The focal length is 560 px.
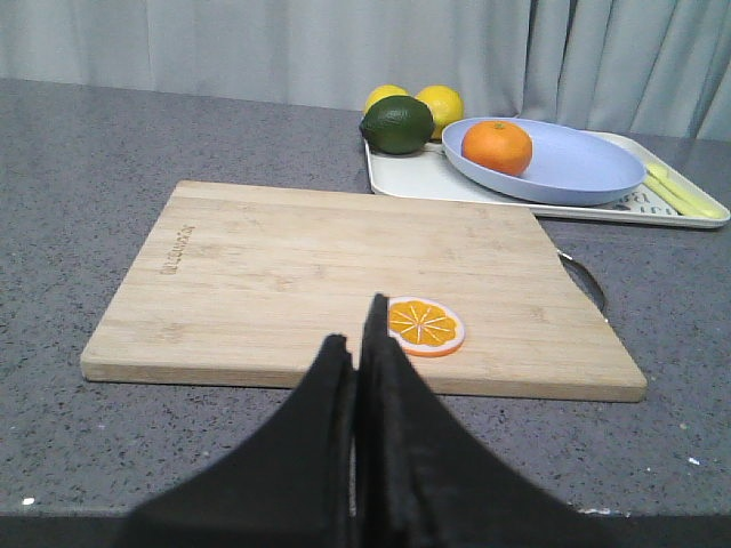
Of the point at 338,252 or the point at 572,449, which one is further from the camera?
the point at 338,252

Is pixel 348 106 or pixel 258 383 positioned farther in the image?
pixel 348 106

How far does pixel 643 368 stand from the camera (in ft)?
1.235

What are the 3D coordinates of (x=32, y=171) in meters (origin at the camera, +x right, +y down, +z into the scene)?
(-0.315, -0.073, 0.534)

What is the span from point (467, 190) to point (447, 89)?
175 millimetres

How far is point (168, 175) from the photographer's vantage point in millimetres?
559

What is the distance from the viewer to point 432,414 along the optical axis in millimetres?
87

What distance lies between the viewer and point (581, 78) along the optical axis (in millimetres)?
815

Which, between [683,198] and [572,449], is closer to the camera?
[572,449]

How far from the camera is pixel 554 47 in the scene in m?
0.782

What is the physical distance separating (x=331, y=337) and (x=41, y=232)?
1.339ft

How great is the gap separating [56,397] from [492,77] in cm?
69.8

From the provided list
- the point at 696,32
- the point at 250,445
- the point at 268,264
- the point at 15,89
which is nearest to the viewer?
the point at 250,445

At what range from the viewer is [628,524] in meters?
0.273

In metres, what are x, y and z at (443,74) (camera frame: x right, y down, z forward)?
(0.110, -0.249, 0.803)

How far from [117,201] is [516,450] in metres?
0.392

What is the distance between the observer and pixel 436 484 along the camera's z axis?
0.220ft

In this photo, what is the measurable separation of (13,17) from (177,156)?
35.3 cm

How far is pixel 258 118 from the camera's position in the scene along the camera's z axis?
29.26 inches

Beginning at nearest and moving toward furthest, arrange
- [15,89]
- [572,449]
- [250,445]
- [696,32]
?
[250,445] < [572,449] < [15,89] < [696,32]

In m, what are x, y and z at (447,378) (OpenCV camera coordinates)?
(0.047, 0.076, 0.328)

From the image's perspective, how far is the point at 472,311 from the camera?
0.384 m

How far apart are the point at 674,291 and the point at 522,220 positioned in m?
0.136
